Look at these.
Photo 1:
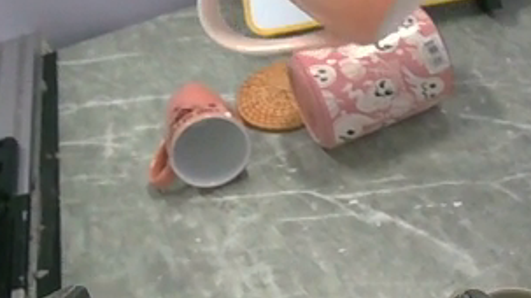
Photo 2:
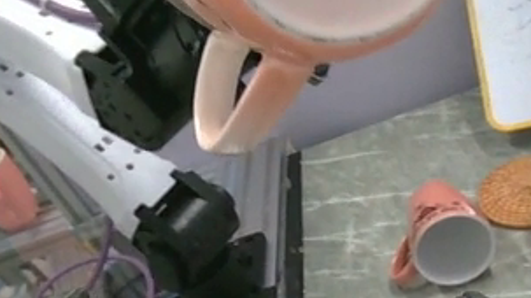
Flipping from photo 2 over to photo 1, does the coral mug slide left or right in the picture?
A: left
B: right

A

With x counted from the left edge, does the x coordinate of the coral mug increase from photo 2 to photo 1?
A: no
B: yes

A

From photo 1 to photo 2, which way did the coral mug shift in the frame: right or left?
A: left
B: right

B

